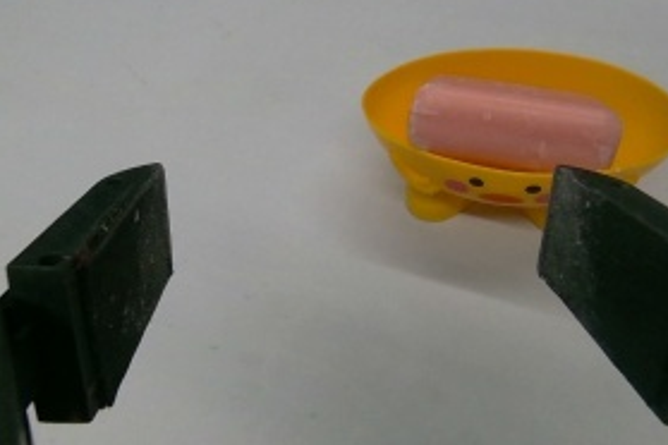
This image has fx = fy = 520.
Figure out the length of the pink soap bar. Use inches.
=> 2.9 in
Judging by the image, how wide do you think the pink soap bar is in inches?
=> 1.3 in
